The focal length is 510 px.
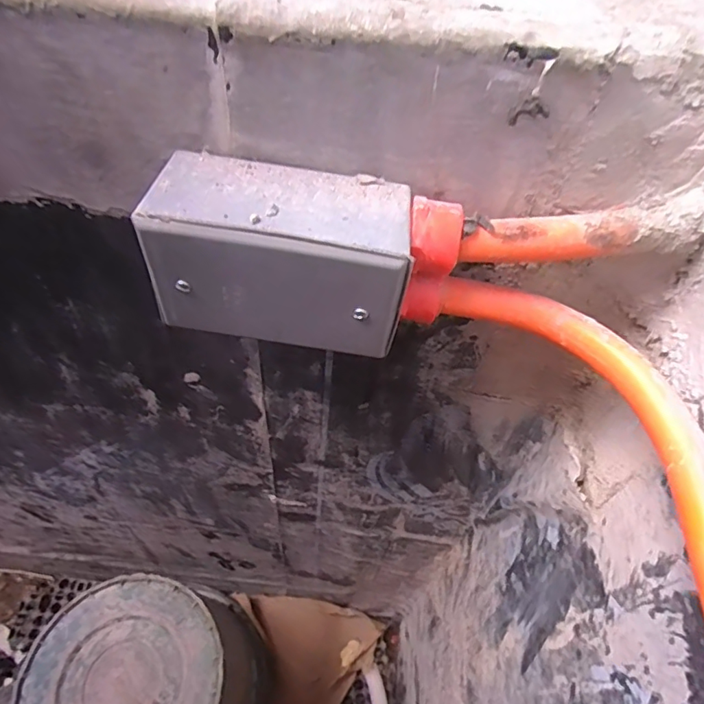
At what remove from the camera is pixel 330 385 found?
1.272 feet

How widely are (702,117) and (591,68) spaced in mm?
55

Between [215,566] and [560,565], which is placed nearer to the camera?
[560,565]

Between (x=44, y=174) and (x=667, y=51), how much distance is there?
0.285 meters

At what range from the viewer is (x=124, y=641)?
0.684m

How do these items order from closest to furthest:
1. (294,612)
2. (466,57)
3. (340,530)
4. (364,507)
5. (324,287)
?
(466,57) → (324,287) → (364,507) → (340,530) → (294,612)

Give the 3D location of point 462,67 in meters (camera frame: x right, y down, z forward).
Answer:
(0.043, -0.111, 0.198)

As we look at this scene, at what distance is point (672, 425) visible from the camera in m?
0.225

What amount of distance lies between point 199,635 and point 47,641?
19.9cm

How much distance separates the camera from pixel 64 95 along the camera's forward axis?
0.226m

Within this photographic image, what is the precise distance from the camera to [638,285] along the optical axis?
0.873 ft

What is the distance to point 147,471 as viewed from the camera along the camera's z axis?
57.6cm

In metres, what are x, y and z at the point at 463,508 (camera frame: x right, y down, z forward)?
(0.122, 0.171, 0.557)

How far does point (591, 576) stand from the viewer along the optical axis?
0.315 meters

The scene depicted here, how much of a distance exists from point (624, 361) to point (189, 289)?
0.686 ft

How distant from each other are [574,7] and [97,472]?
2.006ft

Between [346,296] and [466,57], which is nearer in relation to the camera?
[466,57]

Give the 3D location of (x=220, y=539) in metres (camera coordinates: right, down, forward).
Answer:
(-0.193, 0.275, 0.748)

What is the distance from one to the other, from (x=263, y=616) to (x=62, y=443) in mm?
620

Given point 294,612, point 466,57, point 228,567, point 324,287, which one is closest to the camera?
point 466,57

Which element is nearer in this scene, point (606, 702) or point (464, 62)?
point (464, 62)

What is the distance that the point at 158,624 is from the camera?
0.692 meters

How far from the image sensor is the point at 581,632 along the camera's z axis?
0.323 m
